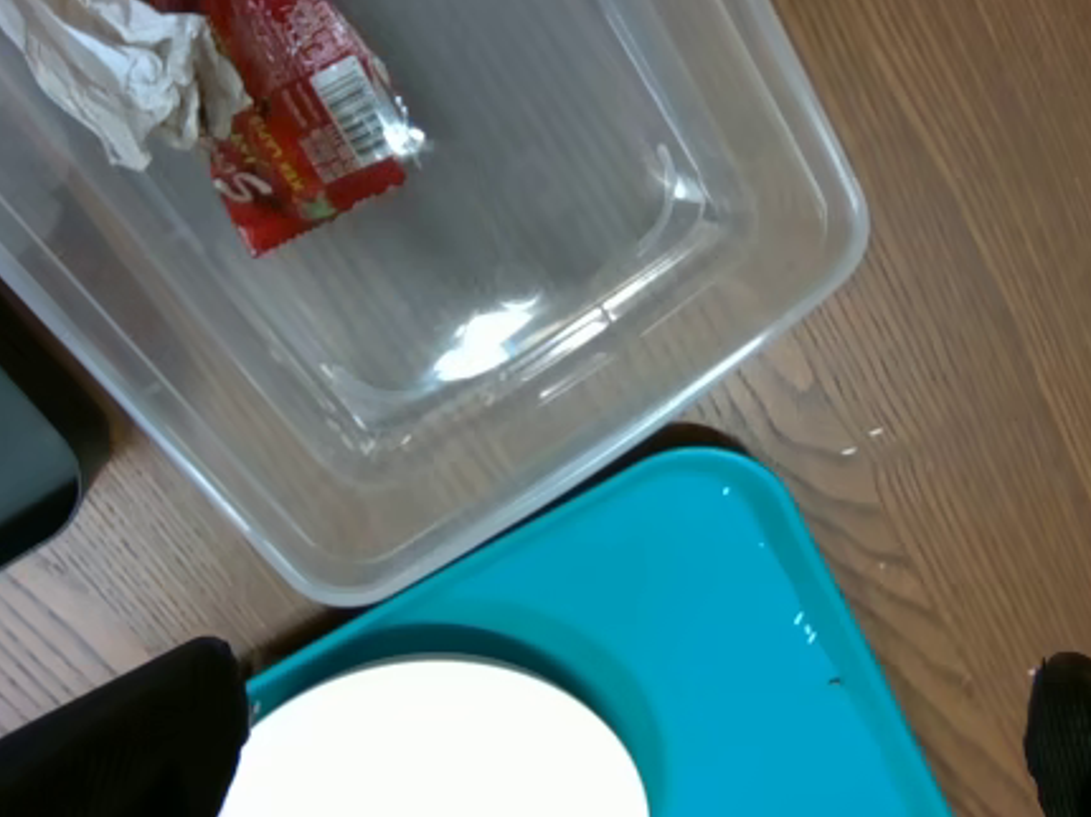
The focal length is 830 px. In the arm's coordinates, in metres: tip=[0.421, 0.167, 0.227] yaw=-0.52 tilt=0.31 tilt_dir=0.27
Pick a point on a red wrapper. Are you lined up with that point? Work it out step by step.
Red wrapper: at (323, 138)
Going straight down, the gripper lands at: (506, 338)
Gap right in the picture ≈ -0.058 m
Gap up in the picture ≈ 0.072 m
Picture right, in the arm's axes = (cos(yaw), sin(yaw)) = (cos(-0.52), sin(-0.52)) = (0.868, -0.497)
Picture up, in the arm's axes = (-sin(yaw), cos(yaw)) = (0.497, 0.868)
Move = gap right · picture right + gap up · picture up = -0.058 · (0.868, -0.497) + 0.072 · (0.497, 0.868) = (-0.015, 0.091) m
Target = tip + move = (0.421, 0.167) + (-0.015, 0.091) = (0.406, 0.258) m
Length of the move = √((-0.015)² + 0.091²) = 0.092 m
Lined up (within 0.02 m)? 0.092 ≥ 0.02, so no
